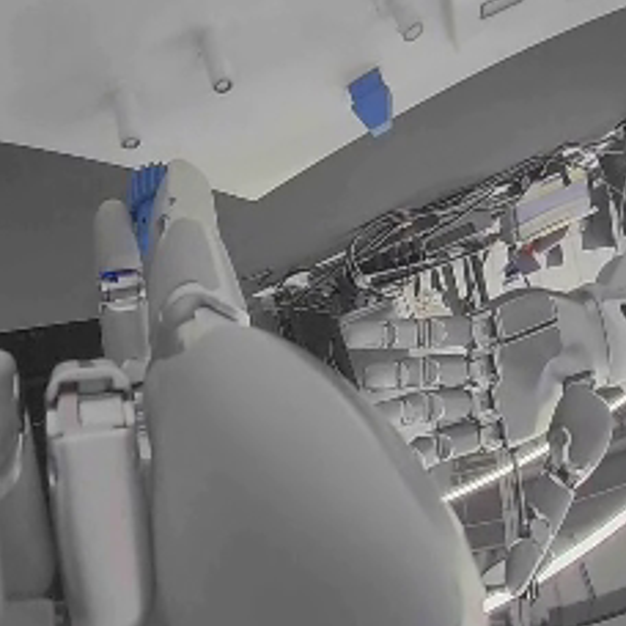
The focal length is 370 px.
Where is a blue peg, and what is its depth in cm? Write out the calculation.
Location: (372, 100)
Edges: (360, 78), (386, 130)
Apparent size = √((386 - 360)² + (130 - 78)²) = 58 px
True size ≈ 2.5 cm
Depth = focal length · true size / apparent size = 370 · 2.5 / 58 = 15.9 cm
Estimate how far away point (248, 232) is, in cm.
36.3
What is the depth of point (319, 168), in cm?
27.5
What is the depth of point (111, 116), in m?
0.14
